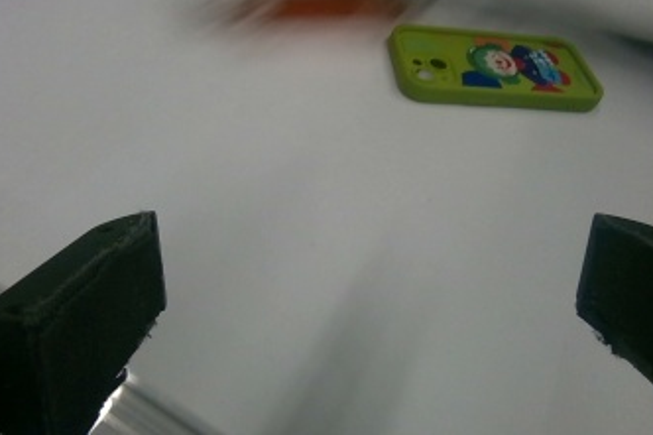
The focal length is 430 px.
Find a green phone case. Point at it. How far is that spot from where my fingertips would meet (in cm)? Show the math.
Where the fingertips would meet: at (368, 227), depth ≈ 11.4 cm
Green phone case: at (459, 65), depth ≈ 30.2 cm
Forward = object depth - fingertip depth = 30.2 - 11.4 = 18.8 cm
Right of the fingertips ≈ 8.0 cm
Down from the fingertips ≈ -10.2 cm
Straight-line distance = sqrt(forward^2 + right^2 + down^2) = sqrt(18.8^2 + 8.0^2 + (-10.2)^2) = 22.8 cm
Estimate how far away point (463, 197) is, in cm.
24.4
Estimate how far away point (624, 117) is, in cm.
31.2
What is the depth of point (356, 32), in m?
0.328
